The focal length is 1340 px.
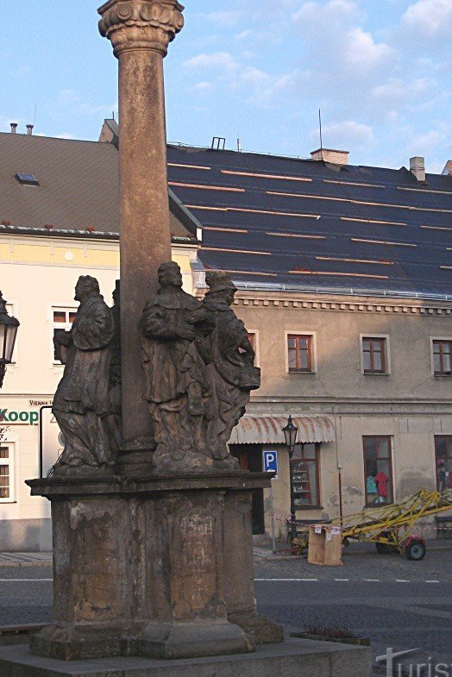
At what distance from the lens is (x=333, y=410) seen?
127ft

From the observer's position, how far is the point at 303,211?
4312 cm

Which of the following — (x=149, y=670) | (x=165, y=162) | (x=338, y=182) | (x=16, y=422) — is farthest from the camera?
(x=338, y=182)

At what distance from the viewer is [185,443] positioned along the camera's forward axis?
9.96m

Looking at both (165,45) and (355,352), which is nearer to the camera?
(165,45)

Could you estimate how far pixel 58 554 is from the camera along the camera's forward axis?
10.0m

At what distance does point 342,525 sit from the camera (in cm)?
3344

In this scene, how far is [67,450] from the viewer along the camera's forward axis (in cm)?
1024

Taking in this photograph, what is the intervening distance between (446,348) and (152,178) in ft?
103

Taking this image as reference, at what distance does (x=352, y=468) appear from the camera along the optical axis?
38954 millimetres

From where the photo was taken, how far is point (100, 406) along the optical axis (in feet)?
34.1

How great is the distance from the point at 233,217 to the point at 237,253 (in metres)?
2.00

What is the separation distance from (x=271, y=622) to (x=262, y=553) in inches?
886

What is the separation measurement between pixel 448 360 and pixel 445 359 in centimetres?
12

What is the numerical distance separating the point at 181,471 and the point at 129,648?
1.31 meters

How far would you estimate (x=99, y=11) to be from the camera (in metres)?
11.2

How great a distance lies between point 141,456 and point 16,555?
2278cm

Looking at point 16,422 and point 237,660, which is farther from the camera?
point 16,422

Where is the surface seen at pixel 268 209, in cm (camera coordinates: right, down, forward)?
(135, -410, 4237)

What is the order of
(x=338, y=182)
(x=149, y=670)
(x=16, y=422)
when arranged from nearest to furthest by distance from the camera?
(x=149, y=670) < (x=16, y=422) < (x=338, y=182)

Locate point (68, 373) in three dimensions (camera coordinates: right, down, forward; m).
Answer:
(-1.22, 0.27, 10.49)

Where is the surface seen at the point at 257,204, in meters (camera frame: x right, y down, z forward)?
(0.99, -4.23, 42.27)
